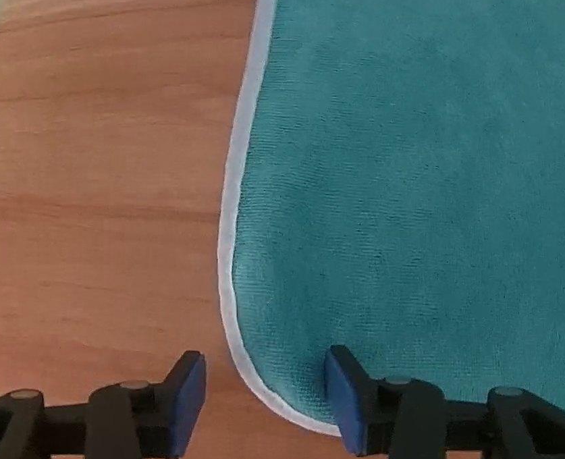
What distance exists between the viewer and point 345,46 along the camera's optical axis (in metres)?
0.191

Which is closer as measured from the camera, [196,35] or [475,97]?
[475,97]

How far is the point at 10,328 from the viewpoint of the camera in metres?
0.209

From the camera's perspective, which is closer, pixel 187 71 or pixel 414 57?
pixel 414 57

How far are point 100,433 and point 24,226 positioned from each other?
174 mm

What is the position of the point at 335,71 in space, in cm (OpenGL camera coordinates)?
(2.0, 6.1, -18.7)

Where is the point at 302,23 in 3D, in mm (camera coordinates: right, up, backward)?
(9, 86, -197)

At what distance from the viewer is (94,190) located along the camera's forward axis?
21.8 cm

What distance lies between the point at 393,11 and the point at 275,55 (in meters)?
0.055

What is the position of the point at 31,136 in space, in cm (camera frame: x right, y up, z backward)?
(-12.7, 4.7, -22.8)

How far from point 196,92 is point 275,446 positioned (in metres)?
0.159

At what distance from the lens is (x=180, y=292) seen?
0.675 feet

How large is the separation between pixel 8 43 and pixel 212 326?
0.200 m

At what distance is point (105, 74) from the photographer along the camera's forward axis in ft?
0.756

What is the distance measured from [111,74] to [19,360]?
14.5cm

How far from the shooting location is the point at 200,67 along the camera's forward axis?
8.91 inches

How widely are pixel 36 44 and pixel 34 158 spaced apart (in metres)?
0.070

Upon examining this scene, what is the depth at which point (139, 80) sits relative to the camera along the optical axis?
0.228 metres

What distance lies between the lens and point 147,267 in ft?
0.686

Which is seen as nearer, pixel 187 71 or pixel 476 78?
pixel 476 78

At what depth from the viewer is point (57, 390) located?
0.656ft
